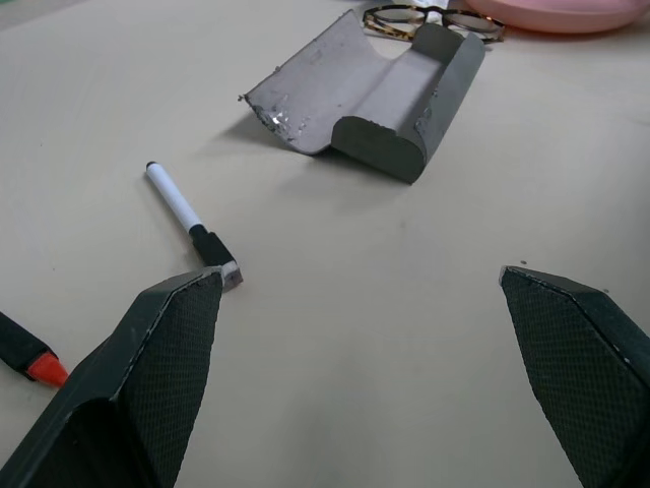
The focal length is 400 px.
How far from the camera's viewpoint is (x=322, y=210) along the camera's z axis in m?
0.21

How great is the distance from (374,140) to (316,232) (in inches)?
2.52

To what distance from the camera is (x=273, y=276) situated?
0.18 m

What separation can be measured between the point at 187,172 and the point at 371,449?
0.18m

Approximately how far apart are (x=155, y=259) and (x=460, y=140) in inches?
7.68

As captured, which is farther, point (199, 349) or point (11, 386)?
point (11, 386)

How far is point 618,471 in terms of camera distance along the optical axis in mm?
61

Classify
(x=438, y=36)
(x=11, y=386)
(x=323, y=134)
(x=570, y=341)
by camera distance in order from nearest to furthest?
1. (x=570, y=341)
2. (x=11, y=386)
3. (x=323, y=134)
4. (x=438, y=36)

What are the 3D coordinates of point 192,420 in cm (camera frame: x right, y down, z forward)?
(-2.6, 3.4, 7.7)

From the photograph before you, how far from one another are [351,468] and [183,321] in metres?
0.08

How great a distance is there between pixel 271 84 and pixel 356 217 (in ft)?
0.38

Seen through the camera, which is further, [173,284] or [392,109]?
[392,109]

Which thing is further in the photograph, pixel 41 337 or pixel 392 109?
pixel 392 109

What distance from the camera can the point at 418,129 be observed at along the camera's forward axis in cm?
21.7

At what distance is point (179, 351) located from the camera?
0.07 m

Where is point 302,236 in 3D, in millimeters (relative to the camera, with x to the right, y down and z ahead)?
(-13, -5, 203)

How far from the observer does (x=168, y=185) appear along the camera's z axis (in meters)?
0.22

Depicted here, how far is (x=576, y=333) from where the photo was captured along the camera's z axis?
0.233 feet

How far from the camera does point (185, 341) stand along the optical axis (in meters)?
0.08

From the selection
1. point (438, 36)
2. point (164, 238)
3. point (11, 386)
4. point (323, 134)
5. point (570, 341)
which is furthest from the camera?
point (438, 36)

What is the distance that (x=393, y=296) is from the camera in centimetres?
17.6

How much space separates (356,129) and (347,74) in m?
0.11

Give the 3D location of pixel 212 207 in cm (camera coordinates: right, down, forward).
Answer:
(-6.2, -2.1, 21.8)
